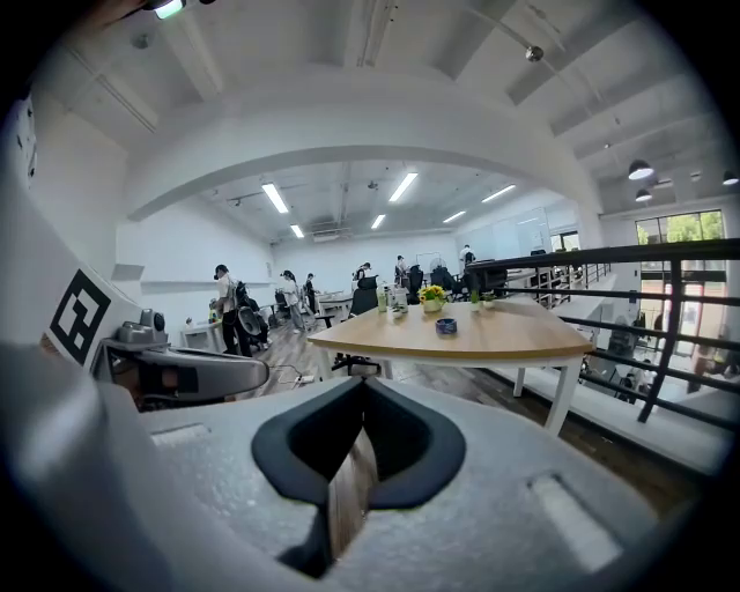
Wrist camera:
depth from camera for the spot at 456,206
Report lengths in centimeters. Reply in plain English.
Its depth is about 526 cm.
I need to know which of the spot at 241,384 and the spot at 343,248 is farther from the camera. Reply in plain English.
Probably the spot at 343,248.
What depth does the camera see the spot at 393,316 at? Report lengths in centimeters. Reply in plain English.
I'd say 109 cm.
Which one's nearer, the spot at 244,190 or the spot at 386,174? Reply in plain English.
the spot at 244,190
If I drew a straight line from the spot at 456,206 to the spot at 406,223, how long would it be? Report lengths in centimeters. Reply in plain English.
Straight line: 190 cm.
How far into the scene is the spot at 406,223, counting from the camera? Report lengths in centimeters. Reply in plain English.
The camera is 553 cm from the spot at 406,223.
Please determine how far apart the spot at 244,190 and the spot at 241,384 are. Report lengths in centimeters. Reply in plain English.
The distance is about 410 cm.
